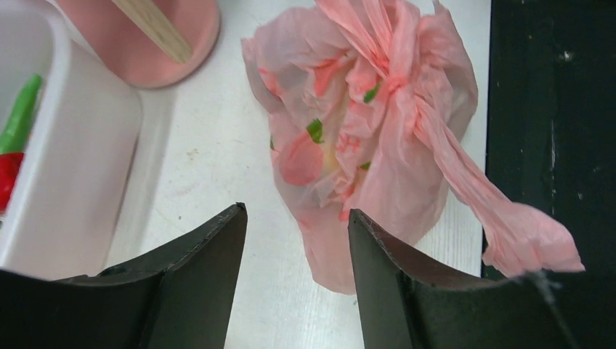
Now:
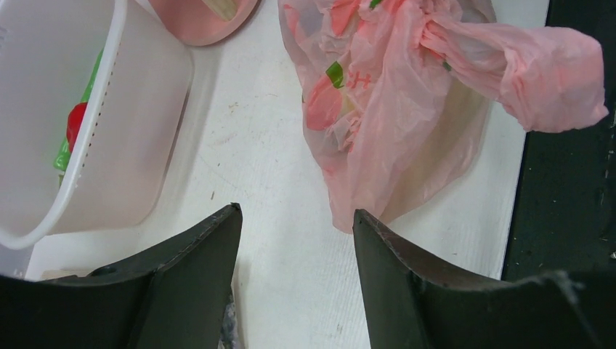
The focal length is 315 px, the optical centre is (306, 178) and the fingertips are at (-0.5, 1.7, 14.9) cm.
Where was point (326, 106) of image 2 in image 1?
[306, 162]
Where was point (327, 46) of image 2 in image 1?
[310, 102]
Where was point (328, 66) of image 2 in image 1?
[308, 122]
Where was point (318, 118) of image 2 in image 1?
[297, 173]
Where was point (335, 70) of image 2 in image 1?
[315, 125]
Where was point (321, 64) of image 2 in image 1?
[299, 116]
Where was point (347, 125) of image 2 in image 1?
[332, 185]
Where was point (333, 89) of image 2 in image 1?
[312, 144]
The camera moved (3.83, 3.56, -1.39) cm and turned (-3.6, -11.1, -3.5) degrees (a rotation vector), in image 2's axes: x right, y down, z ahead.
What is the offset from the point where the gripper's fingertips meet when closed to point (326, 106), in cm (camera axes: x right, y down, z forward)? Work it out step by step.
Same point in image 1: (306, 162)
Lens distortion: small
With the camera's turn undone = (306, 162) rotated by (3.6, 11.1, 3.5) degrees = (370, 143)
Shift in x = 370 − 326 = 44 px
Pixels from centre = 370 − 306 = 64 px
Depth = (focal length × move right − pixels from centre × move ahead) ÷ shift = (315 × 3.83 − 64 × (-1.39)) ÷ 44 = (1206.45 − (-88.96)) ÷ 44 = 1295.41 ÷ 44 = 29.4 cm
Right of the camera = (x − centre x) × depth ÷ focal length = (326 − 306) × 29.4 ÷ 315 = 1.9 cm
Down from the camera = (y − centre y) × depth ÷ focal length = (106 − 178) × 29.4 ÷ 315 = -6.7 cm
From the fingertips = (right, down, depth) − fingertips = (1.9, -6.7, 29.4) − (-0.5, 1.7, 14.9) = (2.4, -8.4, 14.5) cm
Between the fingers? no
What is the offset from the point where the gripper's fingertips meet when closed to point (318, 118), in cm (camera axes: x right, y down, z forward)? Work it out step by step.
Same point in image 1: (297, 173)
Lens distortion: small
With the camera's turn undone = (297, 173) rotated by (3.6, 11.1, 3.5) degrees = (359, 154)
Shift in x = 359 − 318 = 41 px
Pixels from centre = 359 − 306 = 53 px
Depth = (focal length × move right − pixels from centre × move ahead) ÷ shift = (315 × 3.83 − 53 × (-1.39)) ÷ 41 = (1206.45 − (-73.67)) ÷ 41 = 1280.12 ÷ 41 = 31.2 cm
Right of the camera = (x − centre x) × depth ÷ focal length = (318 − 306) × 31.2 ÷ 315 = 1.2 cm
Down from the camera = (y − centre y) × depth ÷ focal length = (118 − 178) × 31.2 ÷ 315 = -5.9 cm
From the fingertips = (right, down, depth) − fingertips = (1.2, -5.9, 31.2) − (-0.5, 1.7, 14.9) = (1.7, -7.6, 16.3) cm
Between the fingers? no
